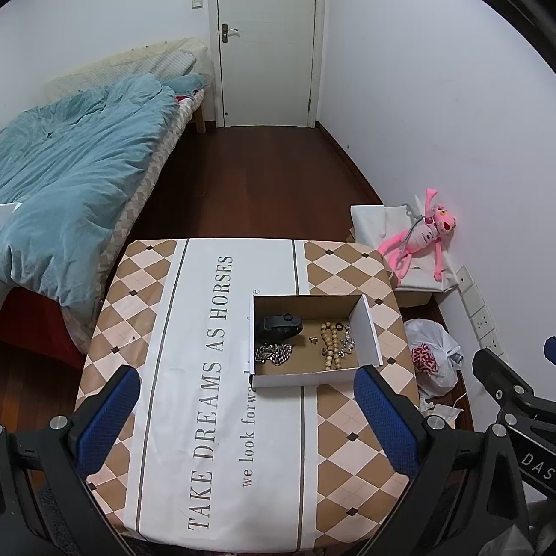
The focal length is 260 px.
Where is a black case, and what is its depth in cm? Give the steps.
Pixel: (282, 326)
Endpoints: (254, 333), (302, 324)
Apparent span = sqrt((302 - 254)**2 + (333 - 324)**2) = 49 px
Actual span ~ 7.6 cm
Distance = focal length * actual span / apparent span = 260 * 7.6 / 49 = 40.3 cm
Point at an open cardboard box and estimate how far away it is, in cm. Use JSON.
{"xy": [368, 325], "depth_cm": 36.0}
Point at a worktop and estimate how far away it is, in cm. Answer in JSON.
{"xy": [350, 436], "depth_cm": 32.1}
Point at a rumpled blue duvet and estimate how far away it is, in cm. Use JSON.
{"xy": [42, 193], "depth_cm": 43.5}
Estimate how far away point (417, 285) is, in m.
0.784
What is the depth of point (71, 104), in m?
1.169
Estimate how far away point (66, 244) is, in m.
0.413
